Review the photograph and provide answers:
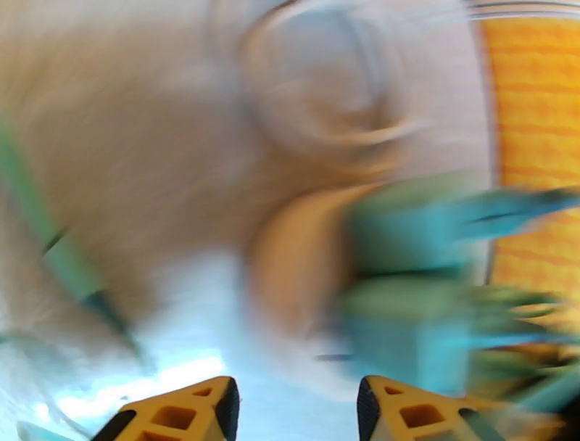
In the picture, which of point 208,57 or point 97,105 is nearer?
point 97,105

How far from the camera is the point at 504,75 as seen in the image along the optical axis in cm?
38.1

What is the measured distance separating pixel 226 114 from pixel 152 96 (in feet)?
0.103

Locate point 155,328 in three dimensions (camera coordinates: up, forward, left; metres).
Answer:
(-0.037, 0.104, 0.052)

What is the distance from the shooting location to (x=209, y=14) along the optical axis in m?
0.098

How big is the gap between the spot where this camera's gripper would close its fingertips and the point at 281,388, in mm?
72

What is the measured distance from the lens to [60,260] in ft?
0.227

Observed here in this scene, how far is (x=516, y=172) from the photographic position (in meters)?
0.417

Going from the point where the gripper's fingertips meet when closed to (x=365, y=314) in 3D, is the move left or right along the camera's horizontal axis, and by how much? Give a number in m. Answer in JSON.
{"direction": "right", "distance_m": 0.024}

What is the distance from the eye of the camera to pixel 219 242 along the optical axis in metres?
0.119

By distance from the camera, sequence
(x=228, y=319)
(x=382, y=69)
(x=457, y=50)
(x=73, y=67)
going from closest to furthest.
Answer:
(x=73, y=67), (x=228, y=319), (x=382, y=69), (x=457, y=50)

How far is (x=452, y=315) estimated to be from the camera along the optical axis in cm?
8.8

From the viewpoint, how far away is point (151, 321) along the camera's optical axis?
10.3 centimetres

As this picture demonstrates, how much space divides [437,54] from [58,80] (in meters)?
0.297

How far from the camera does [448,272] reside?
9.9cm

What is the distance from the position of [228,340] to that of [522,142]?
54.8 cm

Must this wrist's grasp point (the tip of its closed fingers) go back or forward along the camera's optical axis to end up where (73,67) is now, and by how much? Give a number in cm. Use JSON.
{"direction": "back", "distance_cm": 2.0}

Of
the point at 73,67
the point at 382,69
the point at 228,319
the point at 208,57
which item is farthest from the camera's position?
the point at 382,69

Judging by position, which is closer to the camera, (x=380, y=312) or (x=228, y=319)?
(x=380, y=312)

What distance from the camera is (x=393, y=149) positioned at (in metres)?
0.187

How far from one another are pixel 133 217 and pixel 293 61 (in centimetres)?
10.0

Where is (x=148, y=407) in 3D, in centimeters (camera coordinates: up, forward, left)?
(-4.6, 6.3, 3.8)

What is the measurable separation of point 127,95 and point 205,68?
3.3 cm

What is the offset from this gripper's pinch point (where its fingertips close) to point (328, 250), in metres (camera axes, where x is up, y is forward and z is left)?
(0.041, 0.024, -0.011)

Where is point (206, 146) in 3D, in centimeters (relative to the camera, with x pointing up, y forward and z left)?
(3.2, 10.9, 3.2)

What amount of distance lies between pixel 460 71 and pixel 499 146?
9.59 inches

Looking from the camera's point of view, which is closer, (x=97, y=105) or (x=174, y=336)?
(x=97, y=105)
